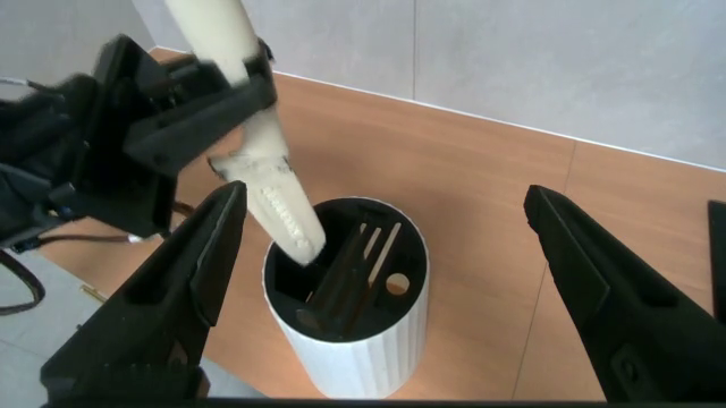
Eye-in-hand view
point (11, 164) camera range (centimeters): 19.0
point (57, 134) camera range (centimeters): 19.1
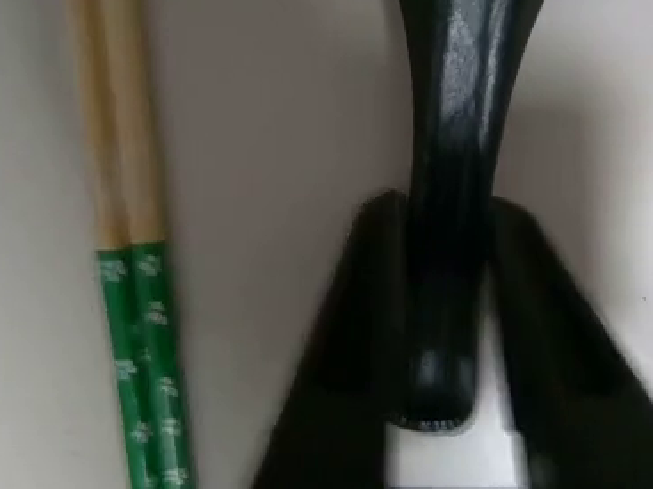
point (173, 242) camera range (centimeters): 14.0
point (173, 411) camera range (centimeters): 14.7
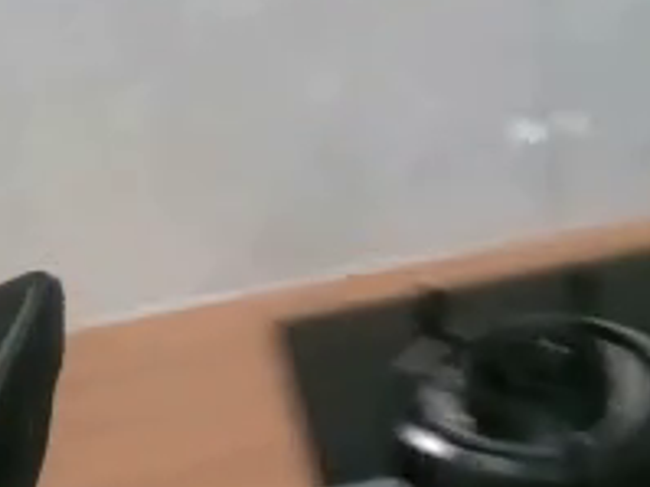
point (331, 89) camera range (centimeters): 89.8
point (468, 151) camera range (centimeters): 94.4
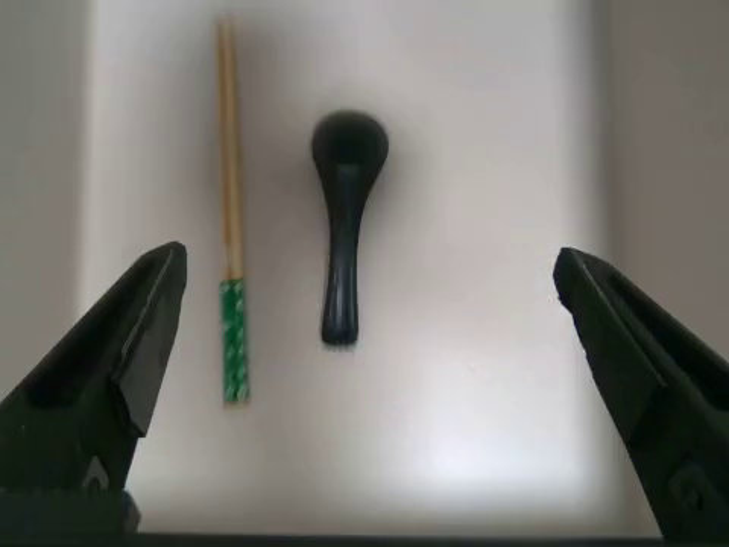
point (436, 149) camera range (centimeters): 31.7
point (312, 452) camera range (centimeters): 31.1
